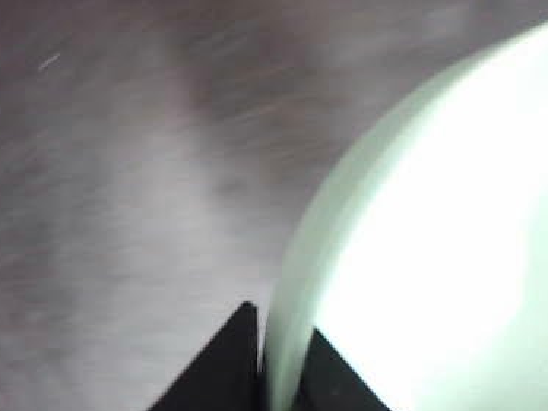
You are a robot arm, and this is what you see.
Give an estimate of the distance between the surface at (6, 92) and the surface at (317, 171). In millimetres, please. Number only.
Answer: 97
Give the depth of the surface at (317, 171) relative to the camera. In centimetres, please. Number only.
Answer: 21.7
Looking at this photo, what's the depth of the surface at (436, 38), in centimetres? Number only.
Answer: 21.7
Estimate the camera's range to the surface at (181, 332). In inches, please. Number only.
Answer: 8.5
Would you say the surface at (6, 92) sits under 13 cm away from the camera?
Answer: No.
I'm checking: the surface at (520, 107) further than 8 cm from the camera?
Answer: Yes.
